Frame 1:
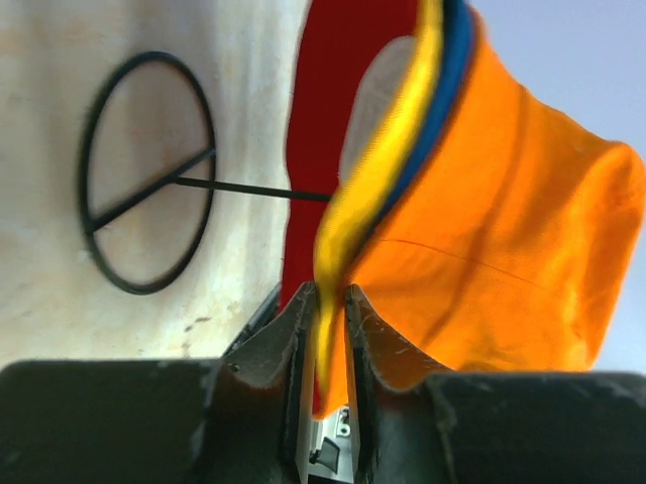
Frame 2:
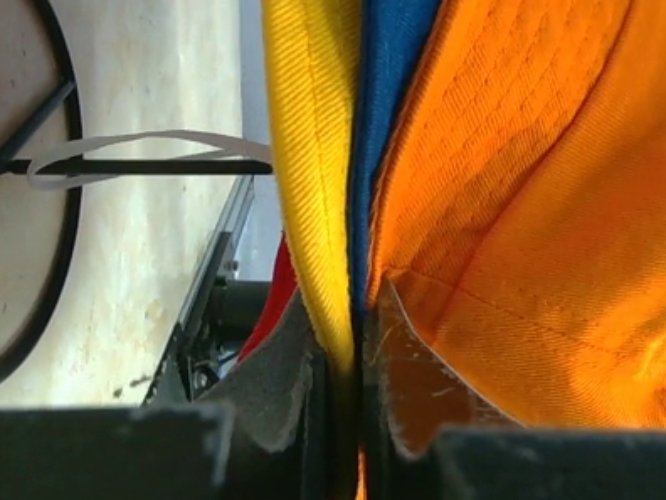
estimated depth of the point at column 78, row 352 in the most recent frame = 30 centimeters.
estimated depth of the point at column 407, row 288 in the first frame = 17 centimeters.
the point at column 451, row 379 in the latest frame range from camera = 9 centimeters.
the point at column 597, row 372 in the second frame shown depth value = 16 centimeters.
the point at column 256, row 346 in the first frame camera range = 9 centimeters.
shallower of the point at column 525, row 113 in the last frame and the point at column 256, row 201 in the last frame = The point at column 525, row 113 in the last frame.
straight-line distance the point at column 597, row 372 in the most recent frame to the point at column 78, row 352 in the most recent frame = 23 centimeters.
